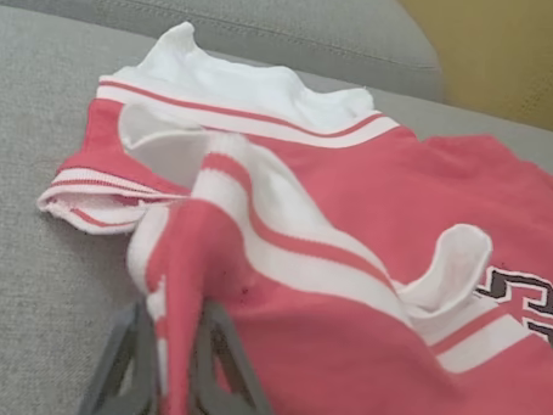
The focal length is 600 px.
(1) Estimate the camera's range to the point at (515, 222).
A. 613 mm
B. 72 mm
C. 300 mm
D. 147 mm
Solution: C.
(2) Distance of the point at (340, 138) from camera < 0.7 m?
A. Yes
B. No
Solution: A.
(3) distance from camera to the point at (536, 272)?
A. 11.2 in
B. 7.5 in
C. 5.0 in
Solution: A.
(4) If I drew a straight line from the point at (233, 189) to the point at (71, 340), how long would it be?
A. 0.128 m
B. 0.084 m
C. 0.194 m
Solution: B.
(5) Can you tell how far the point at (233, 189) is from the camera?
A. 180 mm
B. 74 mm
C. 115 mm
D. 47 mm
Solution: C.
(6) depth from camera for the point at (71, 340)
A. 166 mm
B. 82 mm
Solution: A.
